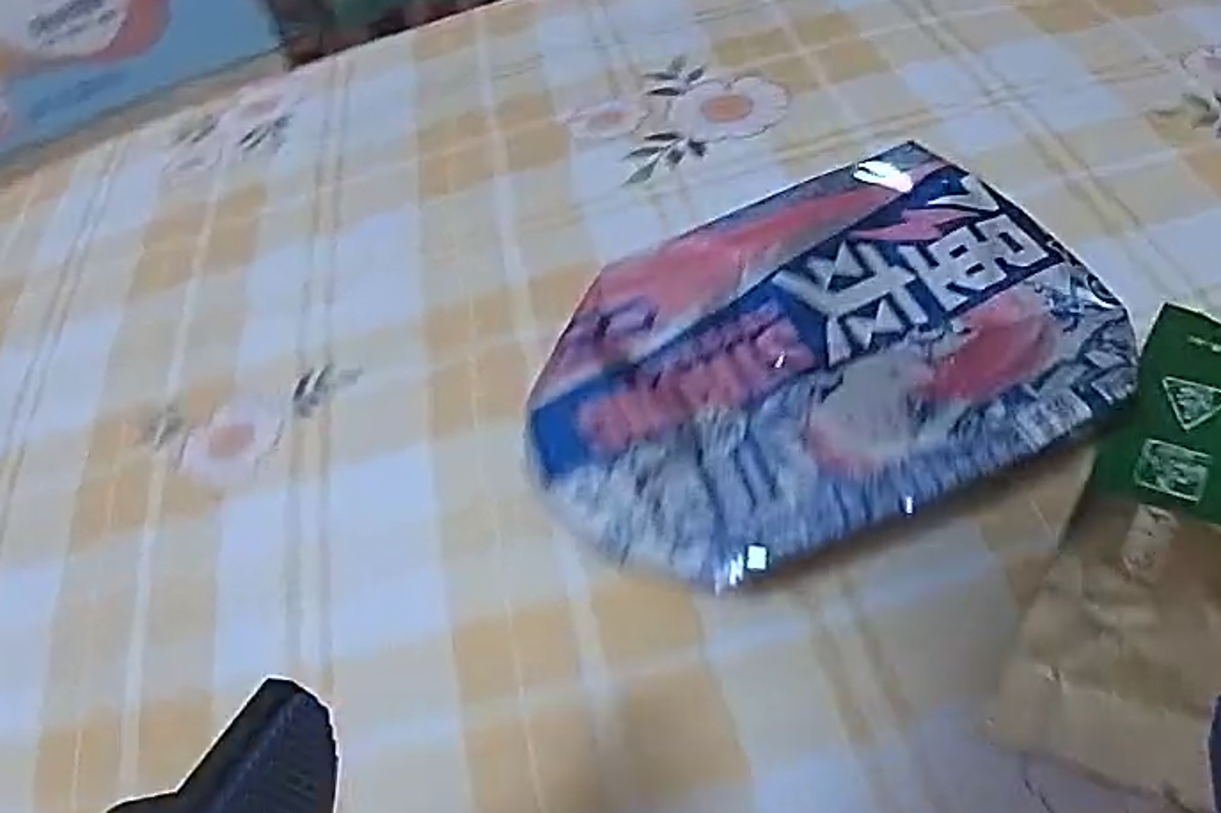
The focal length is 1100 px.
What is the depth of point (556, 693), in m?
0.193
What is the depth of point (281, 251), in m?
0.313
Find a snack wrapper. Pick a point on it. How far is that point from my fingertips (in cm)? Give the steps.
Where the fingertips would meet: pixel (762, 653), depth ≈ 13.1 cm
Snack wrapper: pixel (836, 380), depth ≈ 21.0 cm
Forward = object depth − fingertip depth = 21.0 − 13.1 = 7.9 cm
Right of the fingertips ≈ 1.4 cm
Down from the fingertips ≈ -3.2 cm
Total distance = √(forward² + right² + down²) = √(7.9² + 1.4² + (-3.2)²) = 8.6 cm
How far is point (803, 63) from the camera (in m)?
0.347
